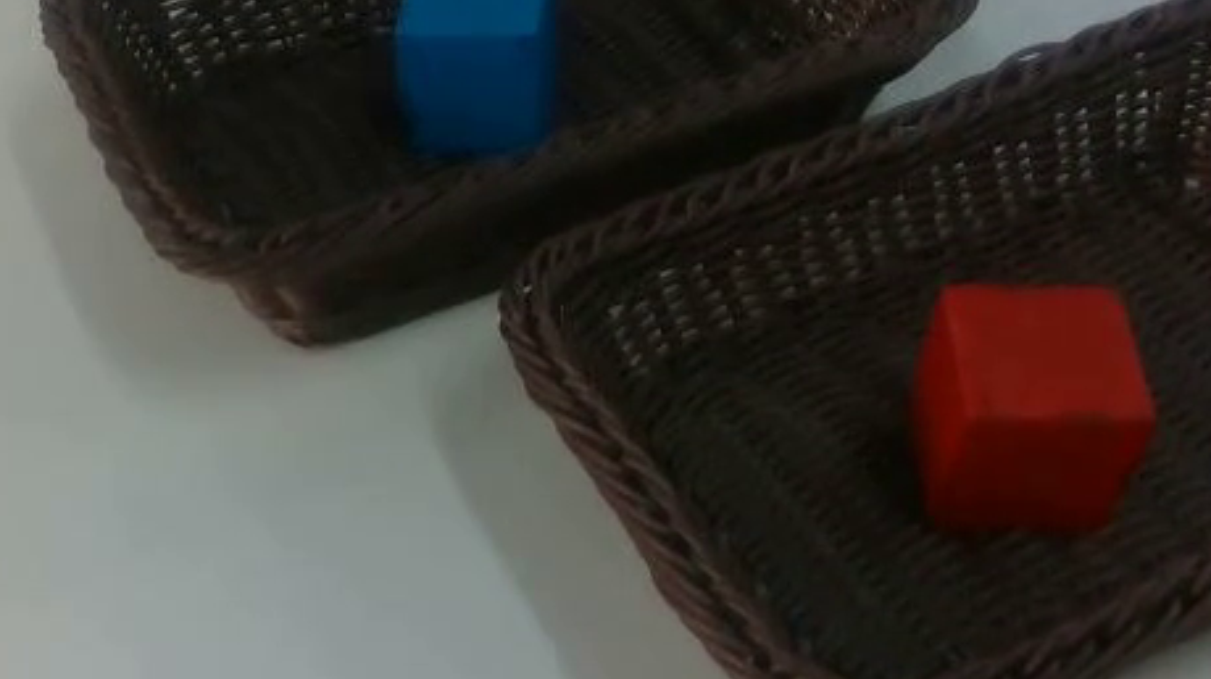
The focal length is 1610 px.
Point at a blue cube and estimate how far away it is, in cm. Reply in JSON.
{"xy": [472, 35], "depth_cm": 54.2}
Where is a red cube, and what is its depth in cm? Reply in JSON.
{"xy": [1035, 406], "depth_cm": 42.8}
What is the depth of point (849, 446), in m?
0.489
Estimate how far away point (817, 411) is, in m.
0.498
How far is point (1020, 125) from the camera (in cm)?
51.8
